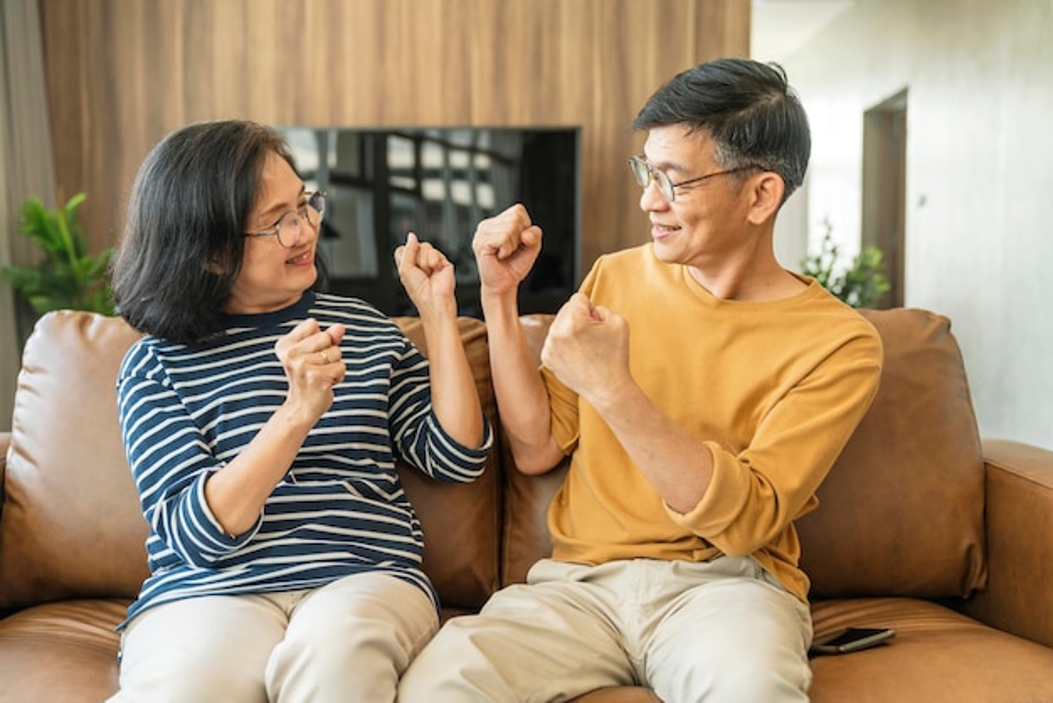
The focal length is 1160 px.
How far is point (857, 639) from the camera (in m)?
1.652
